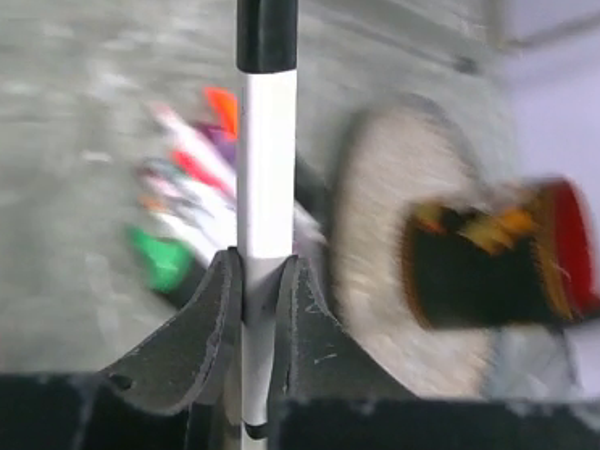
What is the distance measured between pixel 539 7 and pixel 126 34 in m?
0.614

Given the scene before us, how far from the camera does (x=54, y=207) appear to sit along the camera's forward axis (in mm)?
253

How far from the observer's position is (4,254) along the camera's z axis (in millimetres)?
234

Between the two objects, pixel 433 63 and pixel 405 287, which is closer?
pixel 405 287

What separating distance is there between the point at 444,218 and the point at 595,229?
400 millimetres

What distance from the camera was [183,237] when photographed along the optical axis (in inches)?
11.54

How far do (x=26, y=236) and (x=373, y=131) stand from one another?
10.45 inches

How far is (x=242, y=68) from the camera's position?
0.123 meters

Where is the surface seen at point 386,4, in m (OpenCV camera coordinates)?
(0.061, -0.155, 0.437)

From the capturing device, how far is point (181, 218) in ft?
0.965

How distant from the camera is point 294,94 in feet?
0.420

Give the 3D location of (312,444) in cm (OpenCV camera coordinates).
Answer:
(0.1, 1.1, 3.3)

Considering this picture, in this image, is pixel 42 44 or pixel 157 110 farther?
pixel 157 110

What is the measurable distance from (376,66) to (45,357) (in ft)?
1.117

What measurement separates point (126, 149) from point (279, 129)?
175mm

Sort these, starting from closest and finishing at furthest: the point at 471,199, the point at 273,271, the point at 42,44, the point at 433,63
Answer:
the point at 273,271 < the point at 42,44 < the point at 471,199 < the point at 433,63

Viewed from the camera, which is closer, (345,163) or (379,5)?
(345,163)

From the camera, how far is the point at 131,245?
280 mm

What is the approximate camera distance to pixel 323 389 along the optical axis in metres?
0.076

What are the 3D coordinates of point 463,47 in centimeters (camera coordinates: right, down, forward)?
(15.4, -16.7, 58.5)

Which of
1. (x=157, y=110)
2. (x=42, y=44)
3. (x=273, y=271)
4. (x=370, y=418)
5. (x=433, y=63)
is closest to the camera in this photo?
(x=370, y=418)

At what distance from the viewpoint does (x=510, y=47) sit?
615 millimetres

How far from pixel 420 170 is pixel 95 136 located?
11.80 inches
